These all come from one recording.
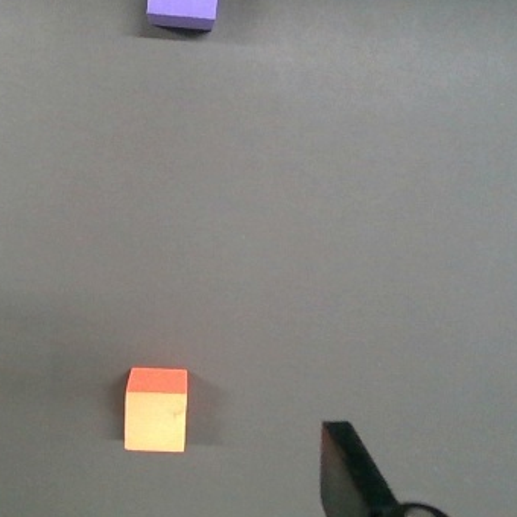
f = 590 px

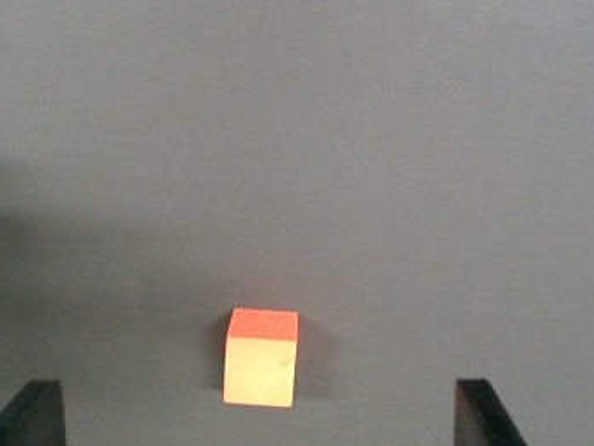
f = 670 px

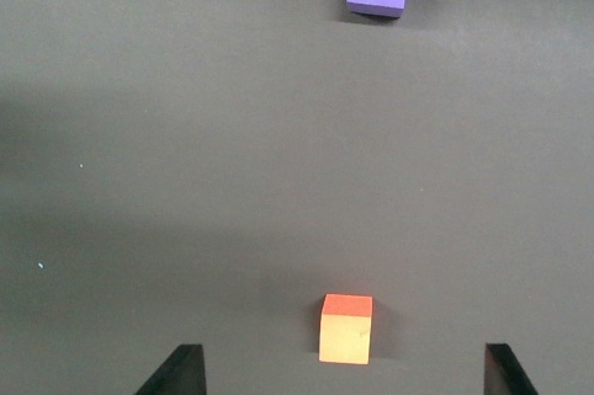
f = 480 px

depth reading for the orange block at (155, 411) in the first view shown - 580 mm
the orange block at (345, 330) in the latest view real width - 62 mm
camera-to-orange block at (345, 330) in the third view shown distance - 573 mm
